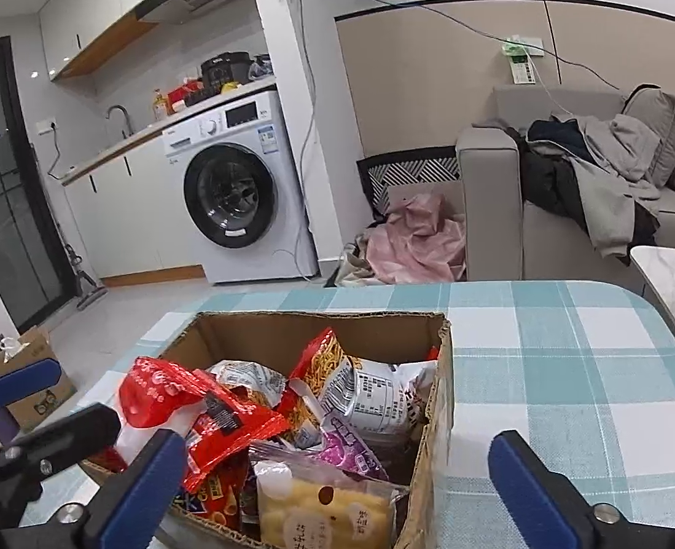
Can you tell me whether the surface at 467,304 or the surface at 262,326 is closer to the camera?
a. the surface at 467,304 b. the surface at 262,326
b
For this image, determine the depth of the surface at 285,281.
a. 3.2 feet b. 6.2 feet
b
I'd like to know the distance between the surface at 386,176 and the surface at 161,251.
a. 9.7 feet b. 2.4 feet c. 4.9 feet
c
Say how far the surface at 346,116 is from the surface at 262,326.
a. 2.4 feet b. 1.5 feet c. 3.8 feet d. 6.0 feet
d
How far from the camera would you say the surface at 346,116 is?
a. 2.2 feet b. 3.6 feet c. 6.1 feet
c
